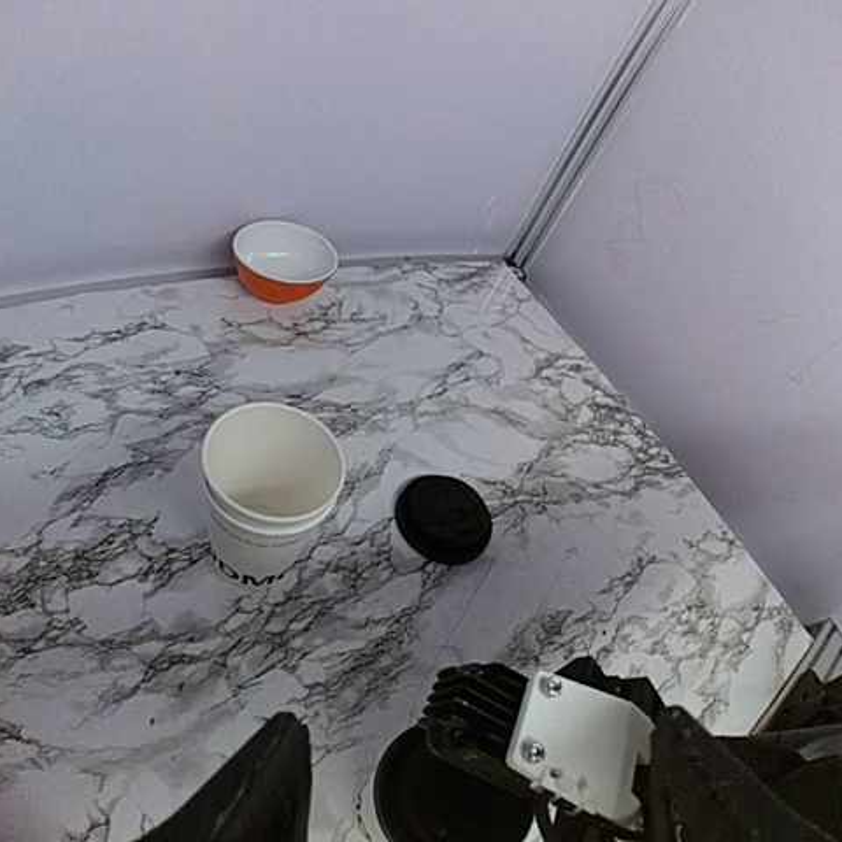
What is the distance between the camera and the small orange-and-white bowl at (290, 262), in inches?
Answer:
Approximately 25.1 in.
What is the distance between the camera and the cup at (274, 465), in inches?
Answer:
Approximately 14.8 in.
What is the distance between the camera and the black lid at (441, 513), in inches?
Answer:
Approximately 19.9 in.
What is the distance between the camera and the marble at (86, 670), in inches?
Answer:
Approximately 12.4 in.
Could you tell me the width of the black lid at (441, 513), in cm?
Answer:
I'd estimate 8.8 cm.
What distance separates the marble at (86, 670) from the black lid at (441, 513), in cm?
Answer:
Roughly 31.1 cm in a straight line.
